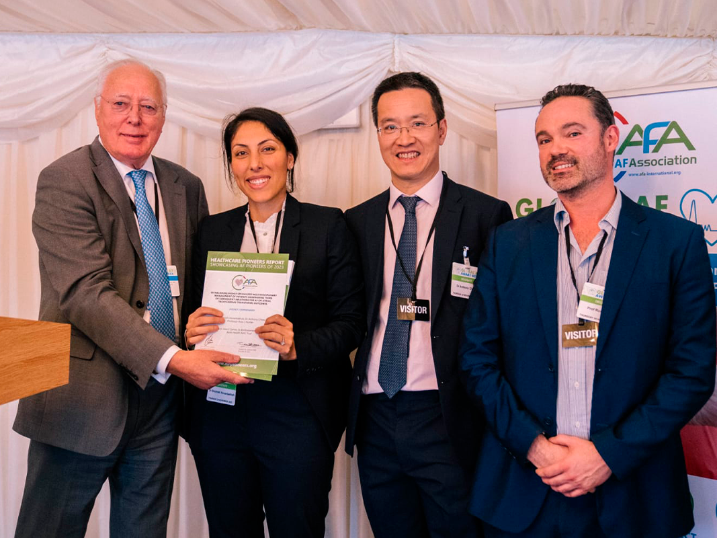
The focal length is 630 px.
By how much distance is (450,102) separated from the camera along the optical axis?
3.25m

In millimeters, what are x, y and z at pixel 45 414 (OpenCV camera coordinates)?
(-1107, 515, 2246)

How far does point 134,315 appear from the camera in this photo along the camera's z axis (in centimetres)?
221

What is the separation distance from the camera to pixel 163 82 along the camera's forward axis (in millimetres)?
2613

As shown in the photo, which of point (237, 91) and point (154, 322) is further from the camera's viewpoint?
point (237, 91)

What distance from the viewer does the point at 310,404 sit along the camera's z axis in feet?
7.55

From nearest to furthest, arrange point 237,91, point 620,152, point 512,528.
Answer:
point 512,528, point 620,152, point 237,91

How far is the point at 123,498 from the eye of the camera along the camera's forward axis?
2.43 meters

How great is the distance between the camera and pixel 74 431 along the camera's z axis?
2225 mm

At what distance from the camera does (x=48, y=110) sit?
357 cm

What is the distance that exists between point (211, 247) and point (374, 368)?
0.79 m

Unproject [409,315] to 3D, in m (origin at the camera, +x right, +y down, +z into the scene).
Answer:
(0.19, 0.17, 2.29)

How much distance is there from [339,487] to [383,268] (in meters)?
1.59

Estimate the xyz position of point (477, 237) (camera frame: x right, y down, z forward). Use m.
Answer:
(0.45, -0.12, 2.37)

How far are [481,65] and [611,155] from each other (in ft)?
4.25

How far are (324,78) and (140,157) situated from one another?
122 centimetres

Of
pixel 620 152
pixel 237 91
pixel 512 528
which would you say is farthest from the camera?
pixel 237 91

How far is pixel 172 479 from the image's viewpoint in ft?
8.40

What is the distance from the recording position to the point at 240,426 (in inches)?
90.2

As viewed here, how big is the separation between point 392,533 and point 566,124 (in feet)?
5.22

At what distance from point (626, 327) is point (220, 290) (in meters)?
1.35

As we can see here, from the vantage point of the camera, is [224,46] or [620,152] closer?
[620,152]

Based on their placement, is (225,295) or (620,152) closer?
(225,295)
